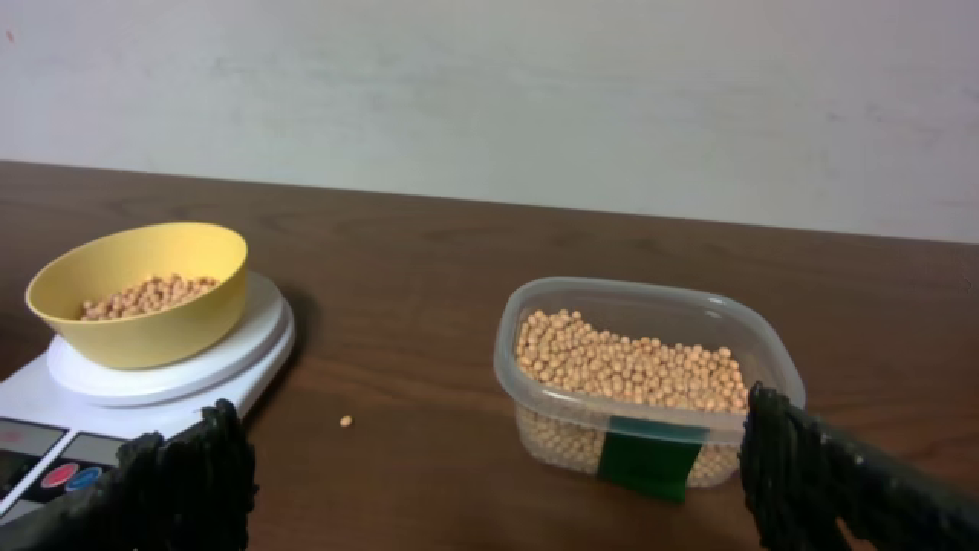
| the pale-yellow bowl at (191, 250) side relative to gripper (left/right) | Left |
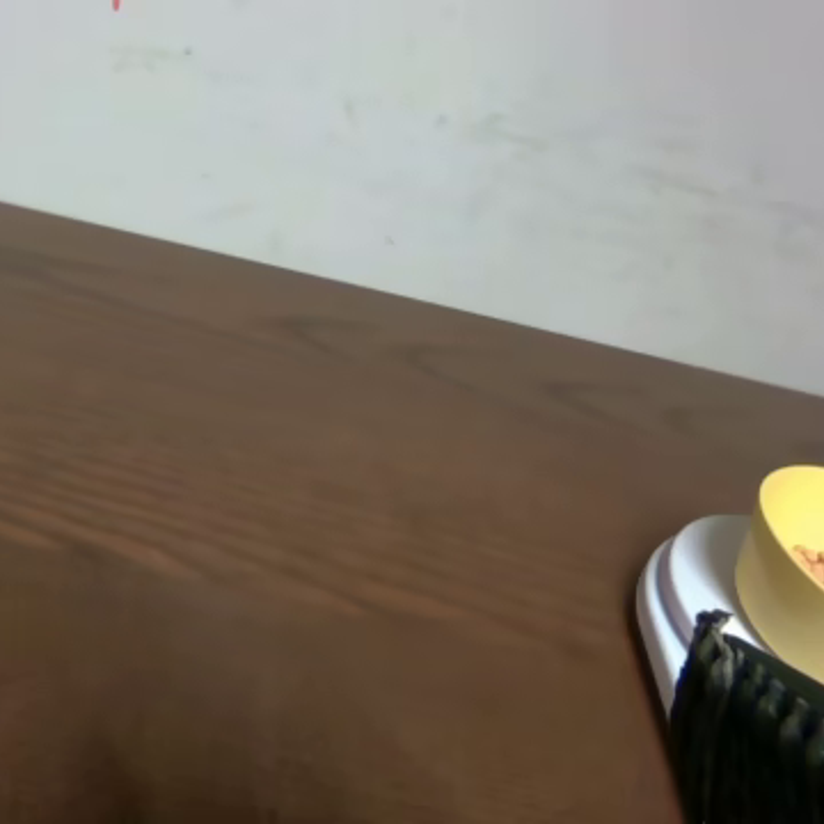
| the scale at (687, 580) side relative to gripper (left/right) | Right |
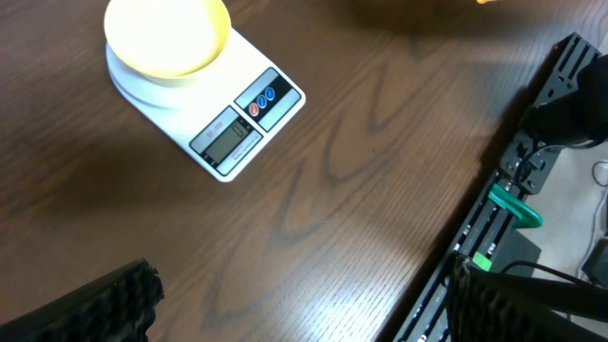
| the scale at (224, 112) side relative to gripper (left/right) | Left |
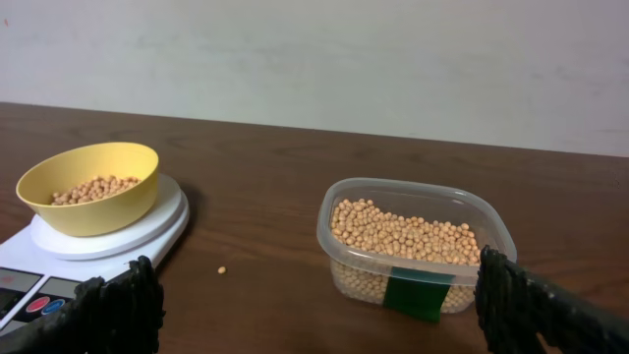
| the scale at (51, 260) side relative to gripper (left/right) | Left |
